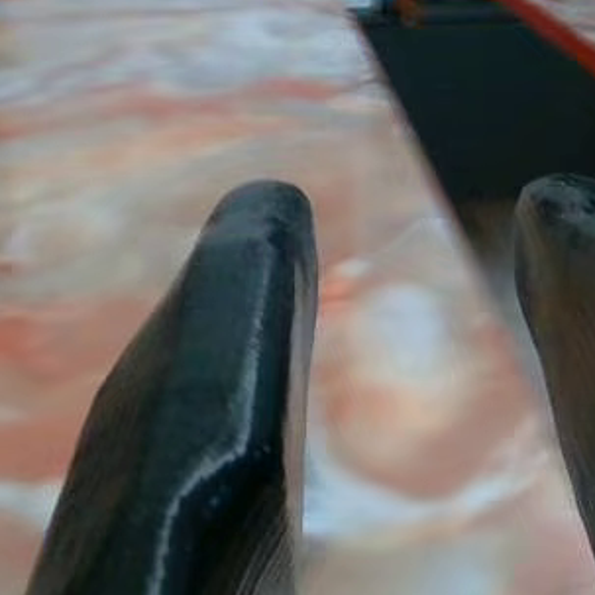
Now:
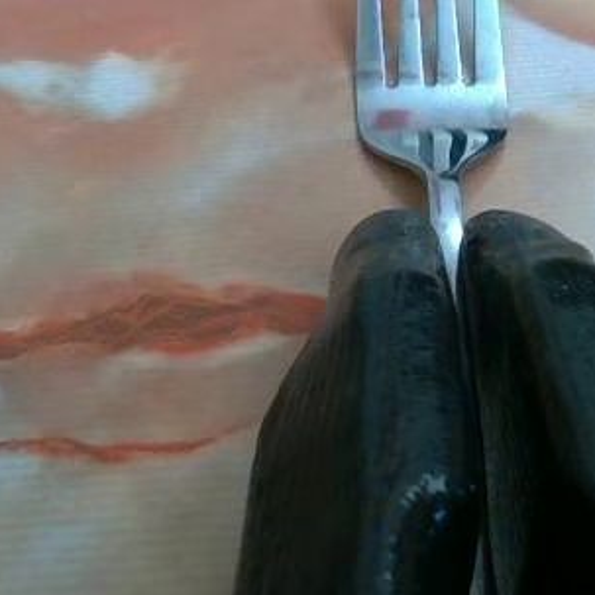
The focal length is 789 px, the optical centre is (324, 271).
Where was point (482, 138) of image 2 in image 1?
hidden
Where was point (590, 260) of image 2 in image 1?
on the gripper
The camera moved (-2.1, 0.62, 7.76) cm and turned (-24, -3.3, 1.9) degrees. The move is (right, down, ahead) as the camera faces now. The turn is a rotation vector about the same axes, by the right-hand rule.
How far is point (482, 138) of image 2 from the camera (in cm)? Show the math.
Match in image 1: hidden, so can't triangulate
Depth by eye ≈ 11.3 cm
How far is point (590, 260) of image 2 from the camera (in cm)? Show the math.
Match in image 1: it moves with the camera, so can't triangulate
Depth by eye ≈ 7.5 cm
